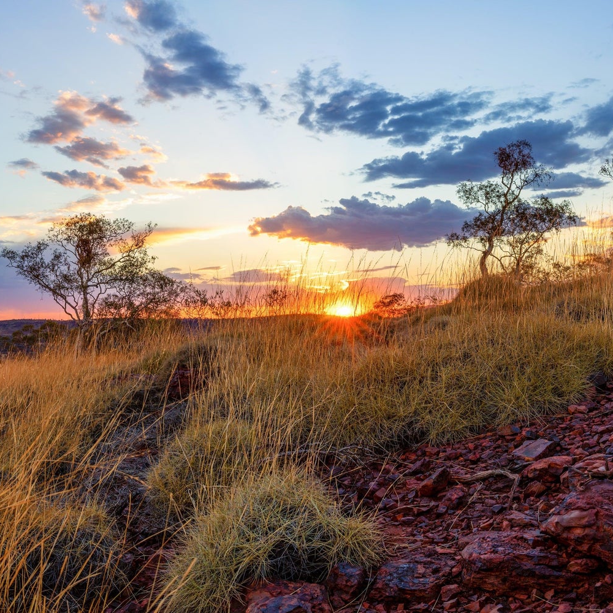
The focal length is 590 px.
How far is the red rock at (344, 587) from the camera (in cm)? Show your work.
Edges: (342, 561), (342, 606)
Actual size ≈ 22.1 cm
Size in pixels = 606 - 561 = 45 px
Distance from the camera = focal length * actual size / size in pixels = 590 * 22.1 / 45 = 289.8 cm
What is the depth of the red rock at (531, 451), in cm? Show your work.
Edges: (517, 457), (553, 441)
Actual size ≈ 27.2 cm
Size in pixels = sqrt((553 - 517)^2 + (457 - 441)^2) = 39 px
Distance from the camera = focal length * actual size / size in pixels = 590 * 27.2 / 39 = 411.5 cm
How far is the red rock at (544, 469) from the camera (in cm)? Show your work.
Edges: (521, 474), (573, 463)
Actual size ≈ 33.1 cm
Size in pixels = sqrt((573 - 521)^2 + (474 - 463)^2) = 53 px
Distance from the camera = focal length * actual size / size in pixels = 590 * 33.1 / 53 = 368.5 cm
